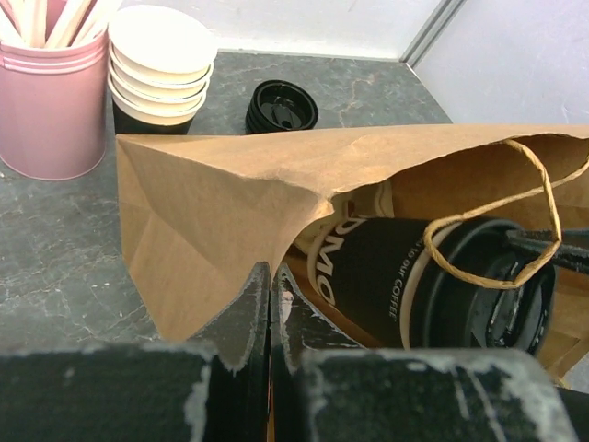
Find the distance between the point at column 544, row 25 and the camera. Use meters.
Around 0.666 m.

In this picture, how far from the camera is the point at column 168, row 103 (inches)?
That's 13.4 in.

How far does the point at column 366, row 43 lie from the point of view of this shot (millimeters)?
It's about 785 mm away.

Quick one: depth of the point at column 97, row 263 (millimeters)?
The point at column 97, row 263 sits about 367 mm away.

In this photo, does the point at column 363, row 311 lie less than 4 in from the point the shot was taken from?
No

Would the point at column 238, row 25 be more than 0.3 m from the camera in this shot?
Yes

